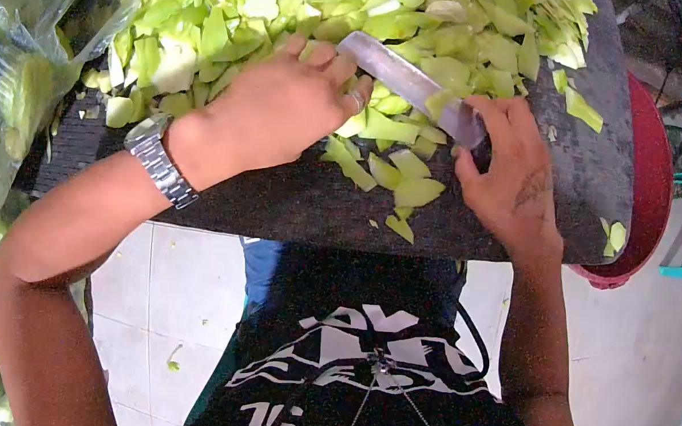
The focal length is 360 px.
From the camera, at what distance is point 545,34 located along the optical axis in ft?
1.105

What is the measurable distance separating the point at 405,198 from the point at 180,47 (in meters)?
0.306

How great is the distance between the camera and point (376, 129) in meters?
0.361

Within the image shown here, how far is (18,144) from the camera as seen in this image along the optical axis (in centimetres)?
27.0

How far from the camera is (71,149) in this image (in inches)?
14.37

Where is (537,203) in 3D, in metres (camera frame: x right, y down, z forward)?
(0.170, -0.003, 0.271)

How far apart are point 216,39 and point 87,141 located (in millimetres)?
221

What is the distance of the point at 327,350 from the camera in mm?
324

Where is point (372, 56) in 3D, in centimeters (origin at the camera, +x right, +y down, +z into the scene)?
(3.7, -16.2, 34.4)

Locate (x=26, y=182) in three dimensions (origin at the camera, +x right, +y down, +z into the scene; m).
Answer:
(-0.434, -0.030, 0.347)

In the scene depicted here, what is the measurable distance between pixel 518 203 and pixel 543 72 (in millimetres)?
204

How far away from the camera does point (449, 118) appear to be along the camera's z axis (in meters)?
0.348

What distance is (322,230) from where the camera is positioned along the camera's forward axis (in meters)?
0.377

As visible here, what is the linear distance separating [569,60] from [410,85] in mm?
222

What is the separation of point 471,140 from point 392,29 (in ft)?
0.483

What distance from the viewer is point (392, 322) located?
0.410 meters

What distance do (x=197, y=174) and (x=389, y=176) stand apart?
0.197m

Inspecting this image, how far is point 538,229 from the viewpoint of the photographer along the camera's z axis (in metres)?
0.274
